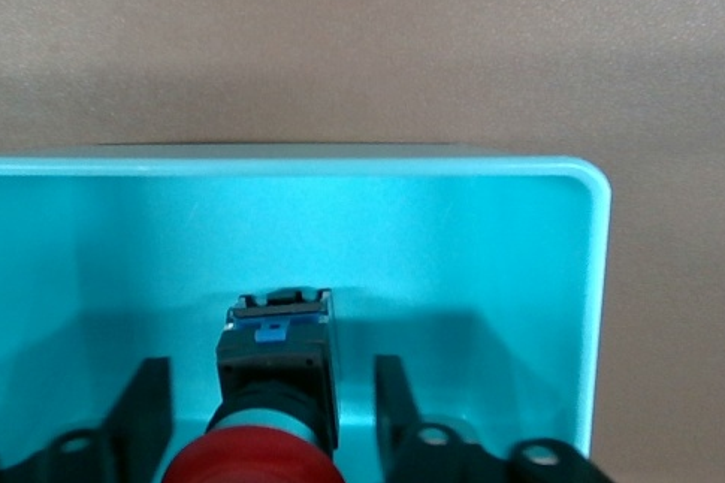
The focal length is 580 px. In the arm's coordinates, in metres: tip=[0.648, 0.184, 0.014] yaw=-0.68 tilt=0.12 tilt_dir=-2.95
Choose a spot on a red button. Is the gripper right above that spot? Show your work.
Red button: pixel (269, 459)
Going straight down, the gripper lands at: (283, 346)
Error right in the image ≈ 0.008 m (measured in the arm's xy plane; from this camera angle, the point appears left of the landing spot)
Error up in the image ≈ 0.019 m (measured in the arm's xy plane; from this camera angle, the point appears below the landing spot)
Image right, in the arm's axes = (cos(yaw), sin(yaw)) = (cos(-0.68), sin(-0.68)) = (0.778, -0.629)
Image up, in the arm's axes = (-sin(yaw), cos(yaw)) = (0.629, 0.778)
Move = error right · image right + error up · image up = 0.008 · (0.778, -0.629) + 0.019 · (0.629, 0.778) = (0.018, 0.010) m
Target = tip + move = (0.648, 0.184) + (0.018, 0.010) = (0.666, 0.194) m
Length of the move = √(0.018² + 0.010²) = 0.021 m
Lined up (within 0.02 m)? 0.021 ≥ 0.02, so no
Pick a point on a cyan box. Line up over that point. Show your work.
Cyan box: pixel (230, 166)
Going straight down, the gripper lands at: (283, 346)
Error right in the image ≈ 0.000 m
Error up in the image ≈ 0.072 m
Image right, in the arm's axes = (cos(yaw), sin(yaw)) = (cos(-0.68), sin(-0.68)) = (0.778, -0.629)
Image up, in the arm's axes = (-sin(yaw), cos(yaw)) = (0.629, 0.778)
Move = error right · image right + error up · image up = 0.000 · (0.778, -0.629) + 0.072 · (0.629, 0.778) = (0.045, 0.056) m
Target = tip + move = (0.648, 0.184) + (0.045, 0.056) = (0.693, 0.240) m
Length of the move = √(0.045² + 0.056²) = 0.072 m
Lined up to begin with (within 0.02 m)? 0.072 ≥ 0.02, so no
